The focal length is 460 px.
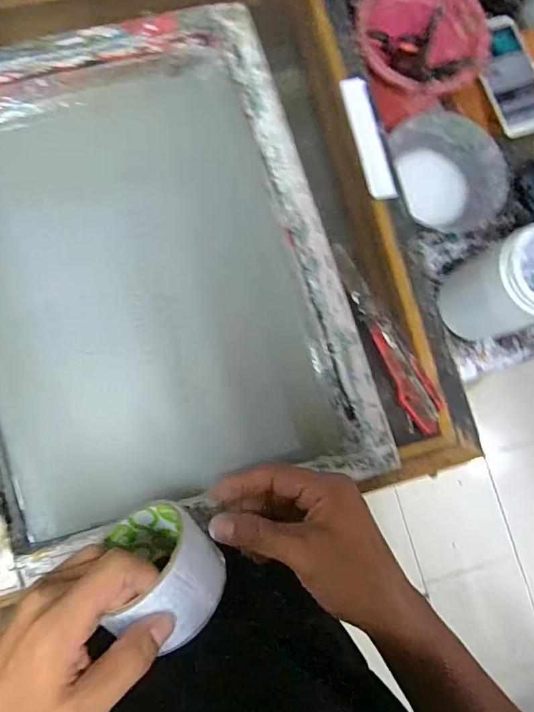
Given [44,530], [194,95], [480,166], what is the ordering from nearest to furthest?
[44,530] → [194,95] → [480,166]

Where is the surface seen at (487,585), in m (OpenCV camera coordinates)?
(0.622, 0.669, 1.378)

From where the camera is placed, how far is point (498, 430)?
5.511 feet

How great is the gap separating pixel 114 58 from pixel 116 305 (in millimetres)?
219

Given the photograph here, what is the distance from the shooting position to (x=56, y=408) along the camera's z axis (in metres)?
0.398

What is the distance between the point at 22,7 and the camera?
467mm

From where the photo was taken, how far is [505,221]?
2.328 feet

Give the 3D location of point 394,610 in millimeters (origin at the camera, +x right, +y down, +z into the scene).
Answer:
(74, 154, 279)

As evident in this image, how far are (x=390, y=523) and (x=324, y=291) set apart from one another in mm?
1151

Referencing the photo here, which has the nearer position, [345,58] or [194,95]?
[194,95]

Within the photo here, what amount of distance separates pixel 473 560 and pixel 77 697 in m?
1.433

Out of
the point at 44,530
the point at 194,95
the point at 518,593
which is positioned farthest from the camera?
the point at 518,593

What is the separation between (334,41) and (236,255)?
0.856ft

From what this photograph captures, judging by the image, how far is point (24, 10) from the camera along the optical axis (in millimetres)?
473

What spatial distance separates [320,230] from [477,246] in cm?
33.9

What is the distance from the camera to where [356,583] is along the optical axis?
0.269 metres

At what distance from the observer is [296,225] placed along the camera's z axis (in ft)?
1.405

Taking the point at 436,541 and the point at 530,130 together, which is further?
the point at 436,541

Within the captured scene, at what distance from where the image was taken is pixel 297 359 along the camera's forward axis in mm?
451

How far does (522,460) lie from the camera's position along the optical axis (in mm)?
1619

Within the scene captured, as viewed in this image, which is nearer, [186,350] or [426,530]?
[186,350]

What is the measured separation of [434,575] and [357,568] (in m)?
1.289

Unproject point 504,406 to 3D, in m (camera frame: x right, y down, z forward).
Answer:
(0.787, 0.181, 1.668)
